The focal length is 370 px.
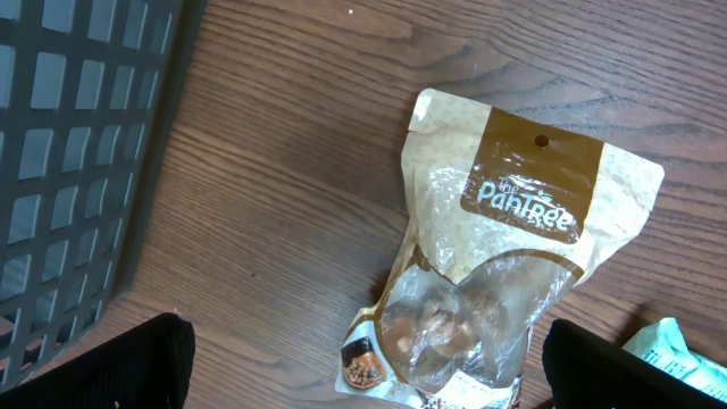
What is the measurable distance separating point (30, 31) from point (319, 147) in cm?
16.4

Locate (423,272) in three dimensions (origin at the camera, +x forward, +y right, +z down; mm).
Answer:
(250, 39, 45)

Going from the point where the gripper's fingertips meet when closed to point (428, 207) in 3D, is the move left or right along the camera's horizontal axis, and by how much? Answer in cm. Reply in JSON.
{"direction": "right", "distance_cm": 4.1}

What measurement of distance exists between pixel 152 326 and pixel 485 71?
23.3cm

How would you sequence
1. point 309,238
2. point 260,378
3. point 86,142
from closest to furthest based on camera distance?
point 86,142
point 309,238
point 260,378

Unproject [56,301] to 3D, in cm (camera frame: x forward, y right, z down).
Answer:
(23.0, -19.5, 6.0)

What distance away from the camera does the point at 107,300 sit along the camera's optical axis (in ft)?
0.969

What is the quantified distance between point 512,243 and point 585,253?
0.130 ft

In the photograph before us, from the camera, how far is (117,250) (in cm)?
27.8

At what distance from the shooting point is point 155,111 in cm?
25.2

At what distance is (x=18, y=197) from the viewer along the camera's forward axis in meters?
0.173

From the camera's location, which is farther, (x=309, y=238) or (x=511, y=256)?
(x=309, y=238)

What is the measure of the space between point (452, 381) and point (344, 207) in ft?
0.459

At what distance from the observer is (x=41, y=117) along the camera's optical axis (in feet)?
0.550

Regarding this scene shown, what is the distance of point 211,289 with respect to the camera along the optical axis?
0.317m

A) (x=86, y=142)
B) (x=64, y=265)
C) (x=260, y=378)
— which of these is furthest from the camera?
(x=260, y=378)

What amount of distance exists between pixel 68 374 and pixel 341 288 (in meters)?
0.235

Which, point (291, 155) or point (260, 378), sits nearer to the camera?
point (291, 155)

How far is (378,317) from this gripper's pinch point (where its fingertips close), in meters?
0.175

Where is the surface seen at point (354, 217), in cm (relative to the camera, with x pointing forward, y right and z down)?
(27.8, -0.8, 0.9)

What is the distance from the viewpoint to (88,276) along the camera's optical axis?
0.255 meters

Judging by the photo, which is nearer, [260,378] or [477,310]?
[477,310]

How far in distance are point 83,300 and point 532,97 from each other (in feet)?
1.114

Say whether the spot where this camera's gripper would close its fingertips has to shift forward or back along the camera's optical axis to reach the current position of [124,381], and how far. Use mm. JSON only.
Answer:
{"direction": "back", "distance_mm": 22}

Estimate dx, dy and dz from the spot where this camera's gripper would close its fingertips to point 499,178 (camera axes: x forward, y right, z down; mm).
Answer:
(120, 79, -49)

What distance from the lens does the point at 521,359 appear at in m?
0.227

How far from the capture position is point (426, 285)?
249 mm
